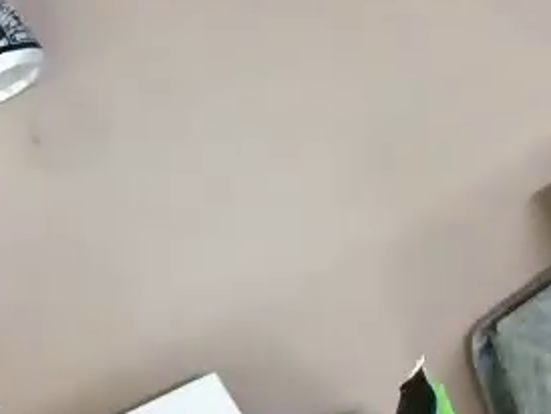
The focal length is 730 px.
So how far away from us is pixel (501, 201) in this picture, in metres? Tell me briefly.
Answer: Measured from the camera, pixel (501, 201) is 0.424 m away.
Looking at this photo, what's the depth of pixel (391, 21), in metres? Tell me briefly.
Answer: From the lens, pixel (391, 21) is about 0.413 m away.
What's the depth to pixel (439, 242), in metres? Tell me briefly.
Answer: The camera's distance to pixel (439, 242) comes out to 0.408 m.
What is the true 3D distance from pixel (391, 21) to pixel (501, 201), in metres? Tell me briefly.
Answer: The estimated distance from pixel (501, 201) to pixel (391, 21) is 0.123 m.
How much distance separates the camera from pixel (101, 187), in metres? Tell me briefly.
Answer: The scene depth at pixel (101, 187) is 0.354 m.
